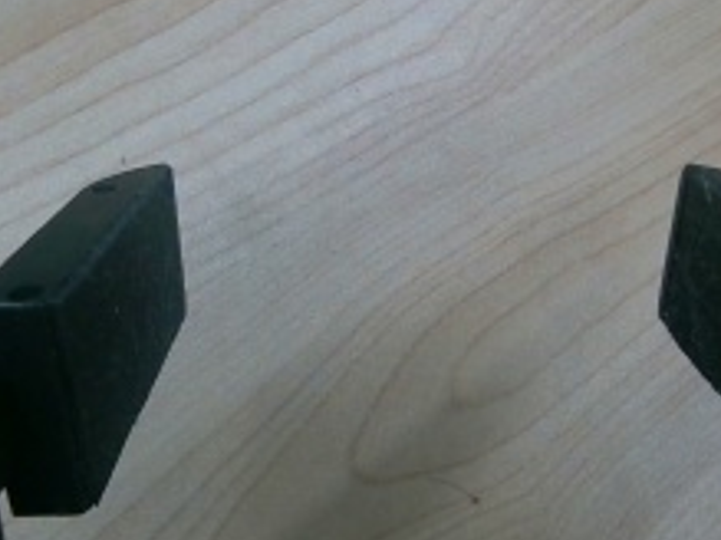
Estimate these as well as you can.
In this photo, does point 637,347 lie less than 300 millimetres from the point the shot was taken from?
yes
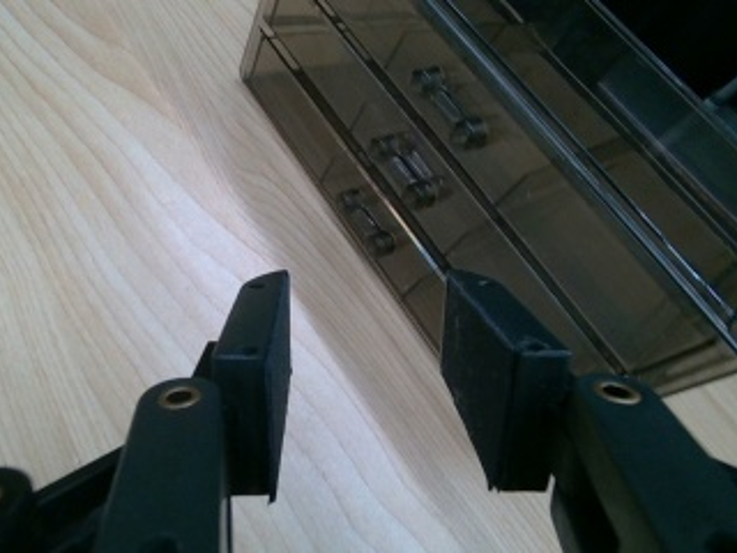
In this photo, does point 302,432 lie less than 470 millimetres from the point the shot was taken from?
yes
